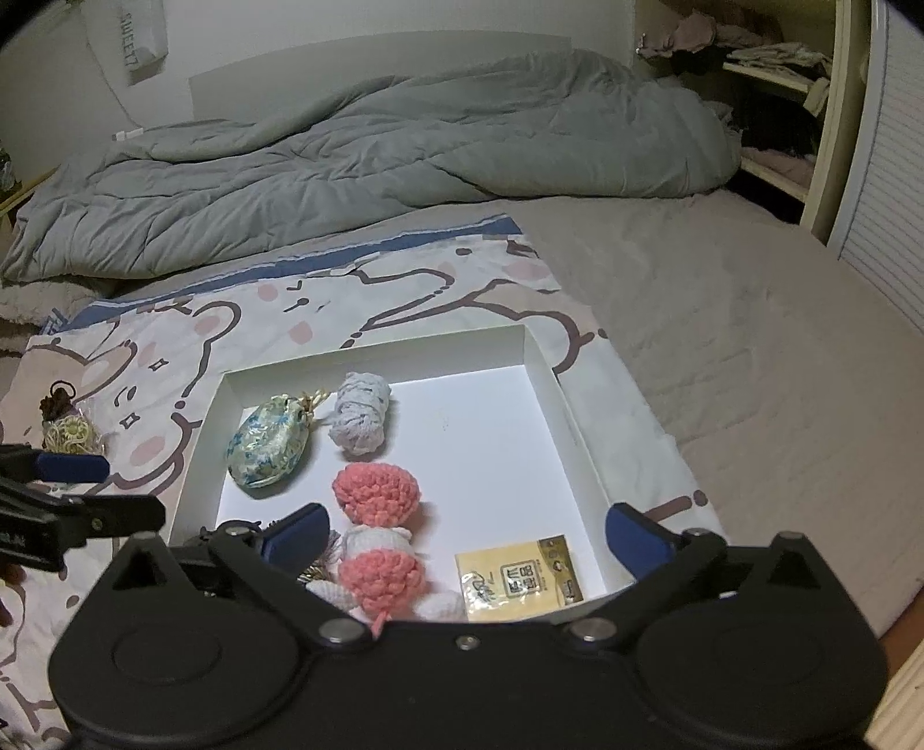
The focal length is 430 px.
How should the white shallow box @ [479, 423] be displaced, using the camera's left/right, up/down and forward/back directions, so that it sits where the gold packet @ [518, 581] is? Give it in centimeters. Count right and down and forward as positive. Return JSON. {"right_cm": 2.2, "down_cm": 9.4, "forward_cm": -13.7}
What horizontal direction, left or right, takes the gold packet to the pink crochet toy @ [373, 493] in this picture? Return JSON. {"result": "left"}
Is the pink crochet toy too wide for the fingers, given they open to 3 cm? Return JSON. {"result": true}
